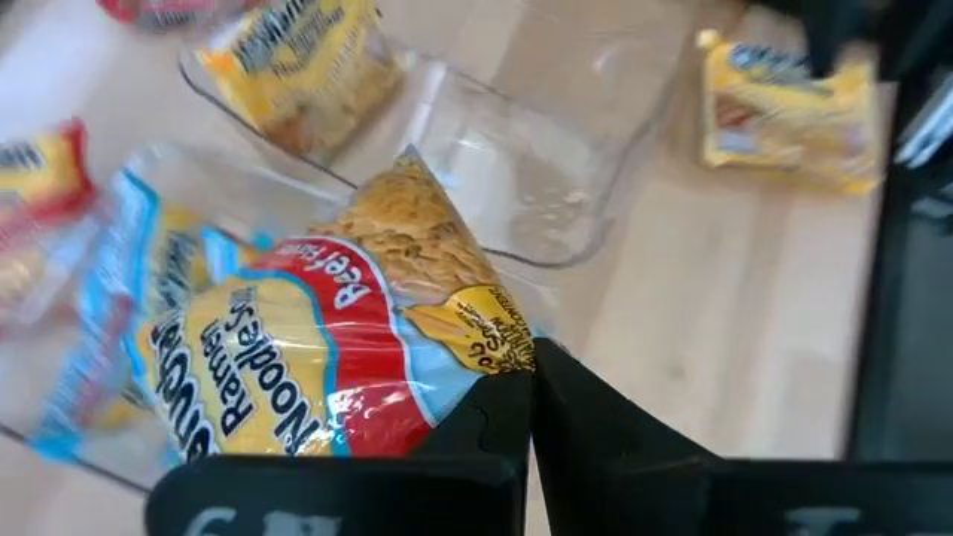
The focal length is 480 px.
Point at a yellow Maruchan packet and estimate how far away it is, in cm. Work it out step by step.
Pixel: (789, 121)
Opposite edges: (703, 96), (875, 131)
Size in pixels = √((875 - 703)² + (131 - 96)²) = 176 px
Actual size ≈ 13.8 cm
Depth = focal length × actual size / size in pixels = 480 × 13.8 / 176 = 37.6 cm
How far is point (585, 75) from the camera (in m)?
0.405
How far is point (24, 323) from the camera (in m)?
0.307
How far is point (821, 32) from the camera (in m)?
0.190
